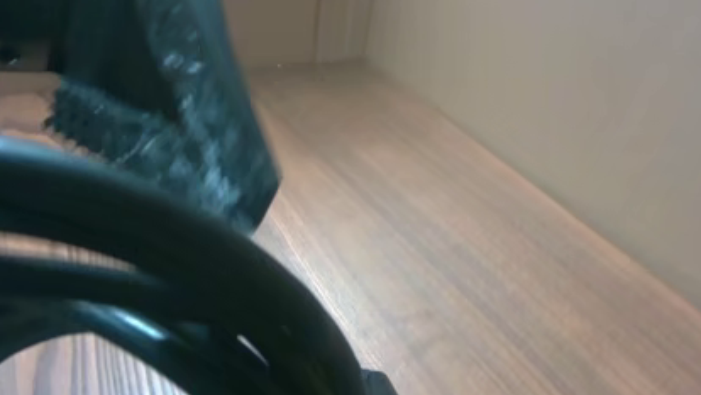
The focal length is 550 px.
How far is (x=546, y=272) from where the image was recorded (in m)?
0.638

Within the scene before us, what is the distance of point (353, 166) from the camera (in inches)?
30.54

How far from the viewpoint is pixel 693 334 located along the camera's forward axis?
0.578m

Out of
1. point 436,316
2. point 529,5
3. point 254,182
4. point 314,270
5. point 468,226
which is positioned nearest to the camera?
point 254,182

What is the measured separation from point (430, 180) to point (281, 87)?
348mm

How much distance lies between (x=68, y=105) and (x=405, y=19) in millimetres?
909

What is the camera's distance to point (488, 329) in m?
0.553

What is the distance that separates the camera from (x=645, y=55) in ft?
2.033

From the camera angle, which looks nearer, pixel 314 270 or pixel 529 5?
pixel 314 270

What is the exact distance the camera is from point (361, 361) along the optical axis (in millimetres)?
503

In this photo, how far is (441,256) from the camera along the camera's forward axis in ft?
2.089

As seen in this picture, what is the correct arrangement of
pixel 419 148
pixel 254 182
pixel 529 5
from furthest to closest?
pixel 419 148 > pixel 529 5 > pixel 254 182

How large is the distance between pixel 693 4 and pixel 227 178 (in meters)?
0.633

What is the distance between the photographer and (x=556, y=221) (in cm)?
72.1

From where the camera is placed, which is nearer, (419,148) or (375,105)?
(419,148)

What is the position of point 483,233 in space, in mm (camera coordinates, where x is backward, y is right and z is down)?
(-683, 166, 44)

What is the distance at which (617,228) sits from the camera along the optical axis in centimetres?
69.8

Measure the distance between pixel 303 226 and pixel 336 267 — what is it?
7.8 cm

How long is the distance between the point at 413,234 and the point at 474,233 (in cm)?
7.9

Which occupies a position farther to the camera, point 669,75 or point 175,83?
point 669,75

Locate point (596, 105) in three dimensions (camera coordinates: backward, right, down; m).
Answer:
(-0.686, 0.310, -0.115)

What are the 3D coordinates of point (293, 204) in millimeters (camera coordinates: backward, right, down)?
(-688, -70, 8)

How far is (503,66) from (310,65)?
39.4 centimetres
